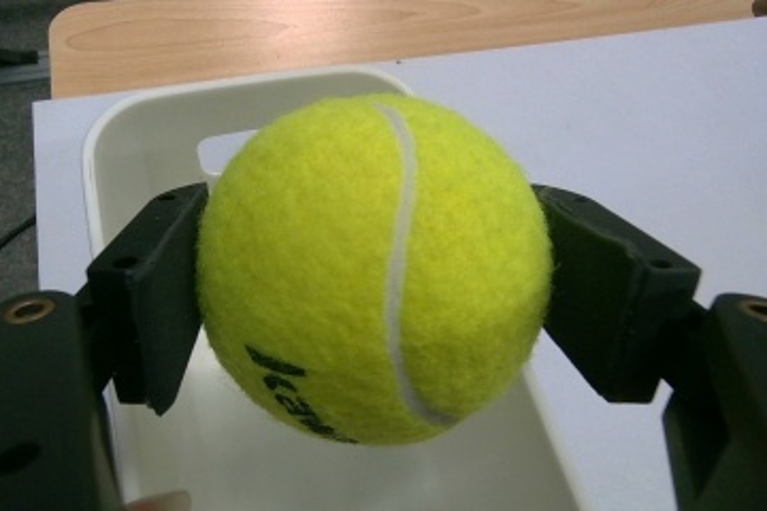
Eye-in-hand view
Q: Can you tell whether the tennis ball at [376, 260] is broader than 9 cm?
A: No.
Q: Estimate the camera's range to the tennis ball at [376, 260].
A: 5.8 cm.
